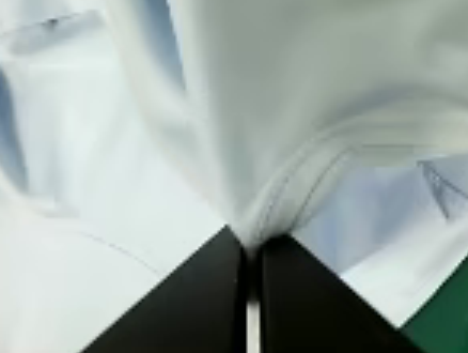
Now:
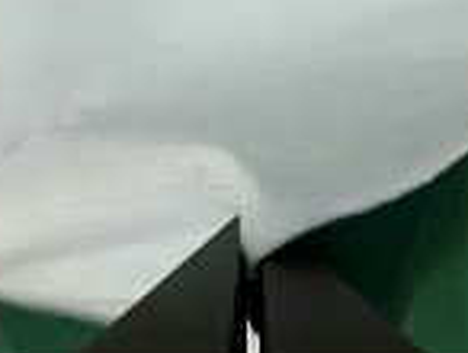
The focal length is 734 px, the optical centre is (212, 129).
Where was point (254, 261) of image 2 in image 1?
on the gripper
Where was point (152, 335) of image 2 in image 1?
on the gripper
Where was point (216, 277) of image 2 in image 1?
on the gripper
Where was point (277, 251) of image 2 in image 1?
on the gripper
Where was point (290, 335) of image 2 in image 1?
on the gripper
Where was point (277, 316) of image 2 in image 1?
on the gripper
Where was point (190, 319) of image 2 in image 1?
on the gripper
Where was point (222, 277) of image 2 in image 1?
on the gripper
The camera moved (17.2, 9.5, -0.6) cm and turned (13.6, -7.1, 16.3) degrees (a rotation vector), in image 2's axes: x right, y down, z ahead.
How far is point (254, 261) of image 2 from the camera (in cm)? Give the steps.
Match in image 1: it moves with the camera, so can't triangulate
Depth ≈ 14.6 cm
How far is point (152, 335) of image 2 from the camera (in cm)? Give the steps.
Match in image 1: it moves with the camera, so can't triangulate
Depth ≈ 11.0 cm
